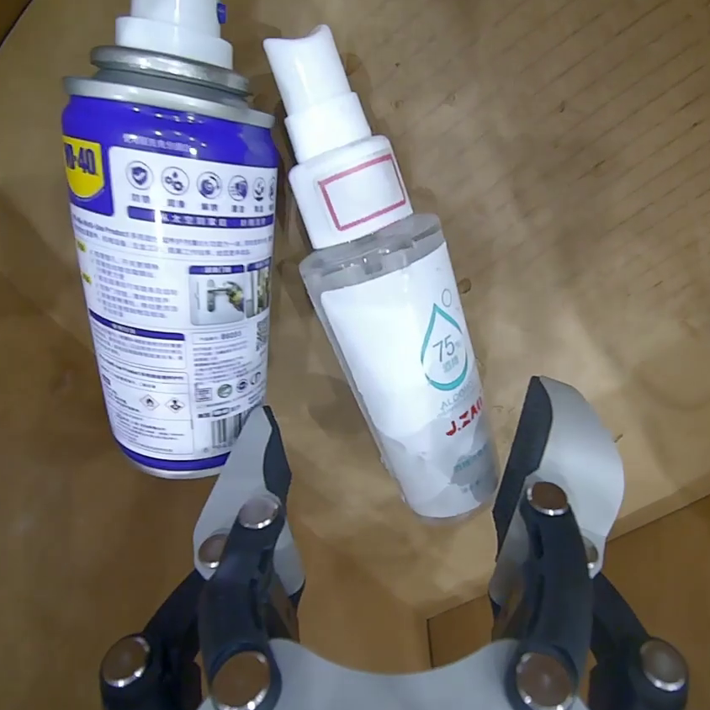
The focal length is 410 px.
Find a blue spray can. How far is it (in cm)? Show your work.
Position in the image: (171, 281)
Opposite edges: (73, 231), (276, 208)
Size in pixels = √((276 - 73)² + (231 - 208)²) = 204 px
Actual size ≈ 4.5 cm
Distance from the camera = focal length · actual size / size in pixels = 410 · 4.5 / 204 = 9.0 cm
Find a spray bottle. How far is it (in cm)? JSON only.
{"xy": [391, 313], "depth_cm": 9.9}
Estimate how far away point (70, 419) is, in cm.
12.4
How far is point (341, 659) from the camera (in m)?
0.166
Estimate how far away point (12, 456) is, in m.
0.105
